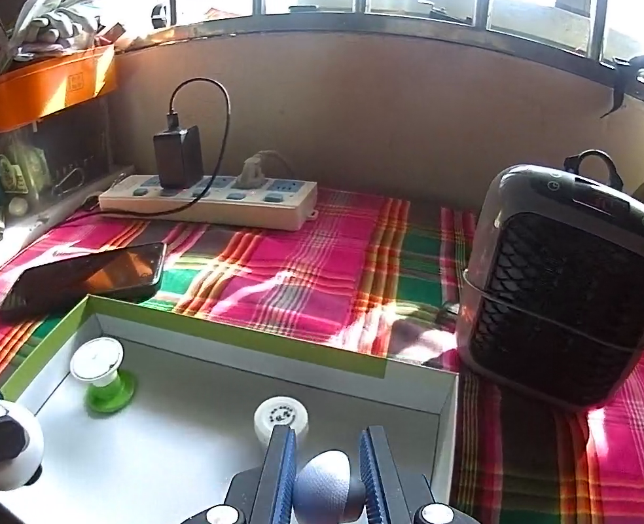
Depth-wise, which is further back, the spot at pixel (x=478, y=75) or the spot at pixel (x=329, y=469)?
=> the spot at pixel (x=478, y=75)
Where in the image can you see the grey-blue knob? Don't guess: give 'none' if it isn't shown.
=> (x=326, y=500)
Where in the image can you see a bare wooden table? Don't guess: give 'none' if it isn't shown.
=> none
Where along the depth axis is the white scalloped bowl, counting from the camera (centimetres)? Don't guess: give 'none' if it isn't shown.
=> none
